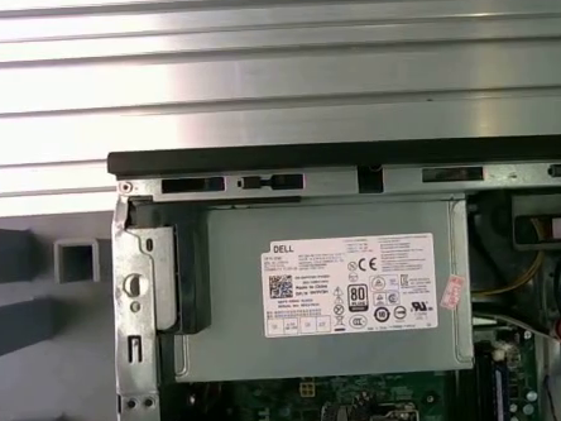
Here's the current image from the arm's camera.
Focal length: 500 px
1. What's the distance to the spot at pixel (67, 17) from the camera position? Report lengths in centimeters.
Depth: 40.1 centimeters.
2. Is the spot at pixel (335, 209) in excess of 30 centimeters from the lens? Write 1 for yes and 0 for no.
0
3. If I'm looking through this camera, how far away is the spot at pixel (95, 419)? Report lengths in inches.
Roughly 14.7 inches from the viewpoint.
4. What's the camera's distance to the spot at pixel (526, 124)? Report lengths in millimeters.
376 millimeters.
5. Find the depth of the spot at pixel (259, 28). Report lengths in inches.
Maybe 15.5 inches.
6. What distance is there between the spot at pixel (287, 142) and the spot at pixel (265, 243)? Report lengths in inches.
6.9 inches
